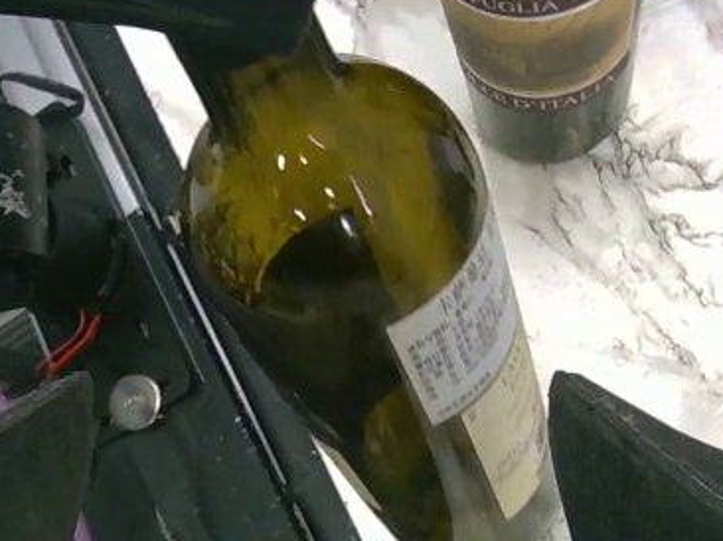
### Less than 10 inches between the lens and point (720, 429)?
No.

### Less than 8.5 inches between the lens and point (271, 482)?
No.

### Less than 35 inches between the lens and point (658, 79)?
Yes.

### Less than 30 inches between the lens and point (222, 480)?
Yes.

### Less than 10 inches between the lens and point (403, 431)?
Yes.

